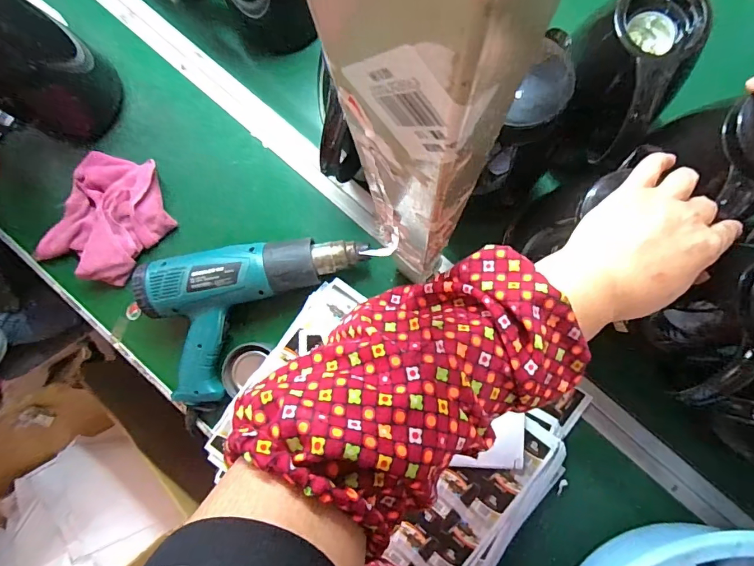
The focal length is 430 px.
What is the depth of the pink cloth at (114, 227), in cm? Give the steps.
Edges: (149, 160), (89, 281)
Physical span ≈ 18.0 cm
Span in the image = √((149 − 89)² + (281 − 160)²) = 135 px
Distance from the camera = focal length × physical span / span in the image = 430 × 18.0 / 135 = 57.3 cm
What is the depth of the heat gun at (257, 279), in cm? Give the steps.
Edges: (138, 306), (371, 257)
Physical span ≈ 28.9 cm
Span in the image = √((371 − 138)² + (306 − 257)²) = 238 px
Distance from the camera = focal length × physical span / span in the image = 430 × 28.9 / 238 = 52.2 cm
